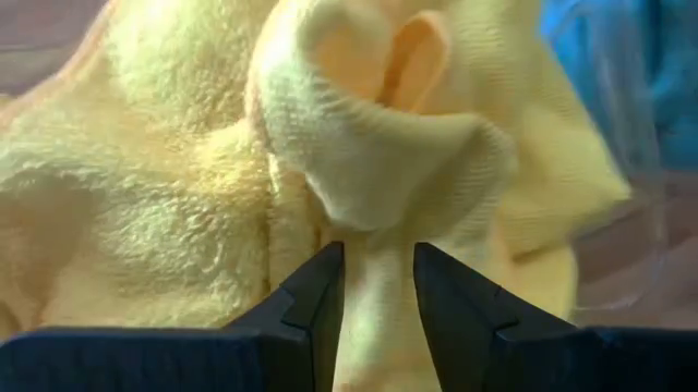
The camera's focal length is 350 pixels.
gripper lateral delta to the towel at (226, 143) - 1.9 in left
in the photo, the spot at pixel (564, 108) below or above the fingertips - above
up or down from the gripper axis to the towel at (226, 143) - up
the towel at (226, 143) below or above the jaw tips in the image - above
